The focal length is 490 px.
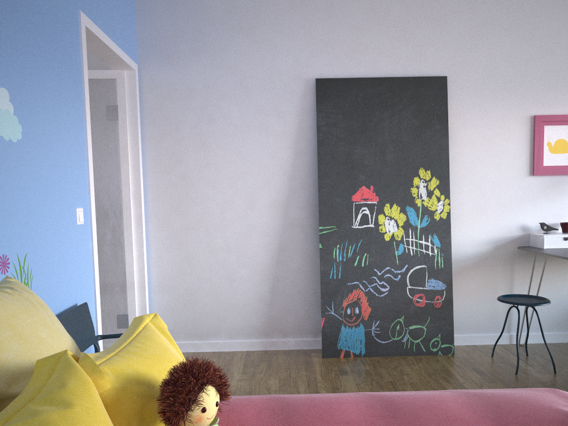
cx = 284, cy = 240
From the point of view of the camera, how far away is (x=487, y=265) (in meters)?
3.73

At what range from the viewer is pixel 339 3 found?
3544 mm

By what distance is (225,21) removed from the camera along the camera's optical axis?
3542 millimetres

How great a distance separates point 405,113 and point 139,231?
6.92ft

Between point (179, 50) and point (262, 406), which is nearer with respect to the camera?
point (262, 406)

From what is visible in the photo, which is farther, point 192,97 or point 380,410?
point 192,97

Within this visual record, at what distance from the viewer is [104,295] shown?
3.57 metres

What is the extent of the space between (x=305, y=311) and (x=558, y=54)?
266cm

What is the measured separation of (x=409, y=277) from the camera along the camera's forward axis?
3.55m

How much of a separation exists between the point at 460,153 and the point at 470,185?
0.82 ft

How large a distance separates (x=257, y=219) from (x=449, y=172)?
4.73ft

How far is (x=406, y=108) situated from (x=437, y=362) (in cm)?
182

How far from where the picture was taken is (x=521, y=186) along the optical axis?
3.68 metres

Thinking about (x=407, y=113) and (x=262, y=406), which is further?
(x=407, y=113)

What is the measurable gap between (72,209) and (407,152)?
231 cm

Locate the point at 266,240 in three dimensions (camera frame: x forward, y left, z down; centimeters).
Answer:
(368, 13, 0)

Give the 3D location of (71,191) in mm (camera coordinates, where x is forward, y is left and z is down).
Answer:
(2364, 1021, -236)

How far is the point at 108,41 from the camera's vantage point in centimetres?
291

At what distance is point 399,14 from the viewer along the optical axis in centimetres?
356

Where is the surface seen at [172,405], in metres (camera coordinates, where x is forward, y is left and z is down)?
(1.12, 0.25, 0.38)

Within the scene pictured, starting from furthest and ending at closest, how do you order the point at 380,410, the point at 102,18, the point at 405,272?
the point at 405,272, the point at 102,18, the point at 380,410

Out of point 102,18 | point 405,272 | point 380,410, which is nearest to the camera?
point 380,410

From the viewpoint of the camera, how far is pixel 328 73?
141 inches
